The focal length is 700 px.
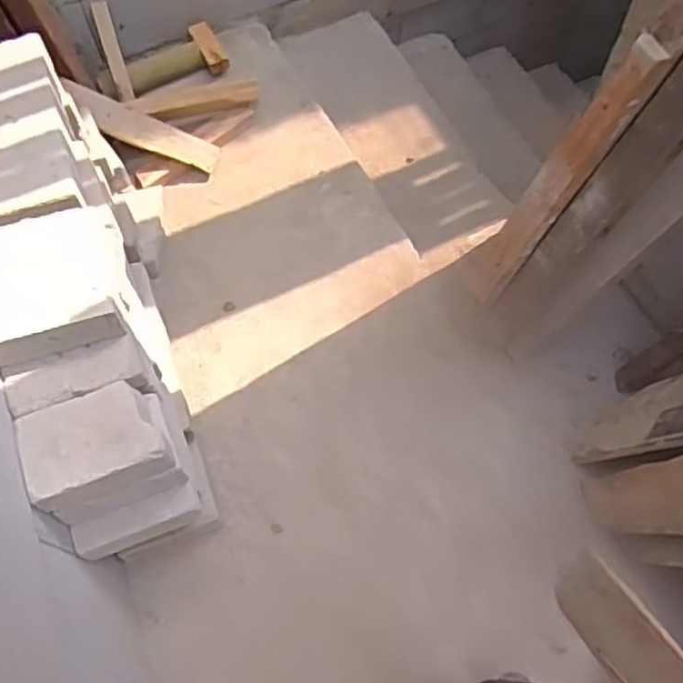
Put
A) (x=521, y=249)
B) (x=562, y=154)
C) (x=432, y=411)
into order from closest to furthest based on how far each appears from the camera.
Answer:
(x=562, y=154) < (x=521, y=249) < (x=432, y=411)

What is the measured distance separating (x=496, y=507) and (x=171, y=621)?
2.224 ft

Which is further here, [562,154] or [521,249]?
[521,249]

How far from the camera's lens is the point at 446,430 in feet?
4.924

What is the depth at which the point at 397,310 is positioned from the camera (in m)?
1.595

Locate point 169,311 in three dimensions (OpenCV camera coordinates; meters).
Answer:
(-0.391, -0.068, 1.591)

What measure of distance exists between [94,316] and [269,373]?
558mm

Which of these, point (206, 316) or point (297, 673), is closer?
point (297, 673)

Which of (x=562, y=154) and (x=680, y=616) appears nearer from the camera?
(x=562, y=154)

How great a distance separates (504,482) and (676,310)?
48.0 centimetres

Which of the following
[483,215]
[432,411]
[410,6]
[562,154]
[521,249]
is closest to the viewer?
[562,154]

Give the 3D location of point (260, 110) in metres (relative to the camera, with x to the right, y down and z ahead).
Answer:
(-0.224, -0.637, 1.952)

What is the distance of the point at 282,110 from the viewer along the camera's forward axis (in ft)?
6.487

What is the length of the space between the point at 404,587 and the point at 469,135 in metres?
1.568

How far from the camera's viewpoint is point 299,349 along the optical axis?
1564mm

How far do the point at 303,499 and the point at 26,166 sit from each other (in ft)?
2.605

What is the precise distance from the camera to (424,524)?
1.413m

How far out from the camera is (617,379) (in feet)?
4.859

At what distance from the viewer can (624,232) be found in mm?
1245

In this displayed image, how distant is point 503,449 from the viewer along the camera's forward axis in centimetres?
149.3

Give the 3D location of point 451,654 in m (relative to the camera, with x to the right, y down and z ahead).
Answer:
(0.207, 0.589, 1.308)

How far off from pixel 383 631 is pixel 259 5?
1627 mm

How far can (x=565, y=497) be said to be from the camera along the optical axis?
1.448m
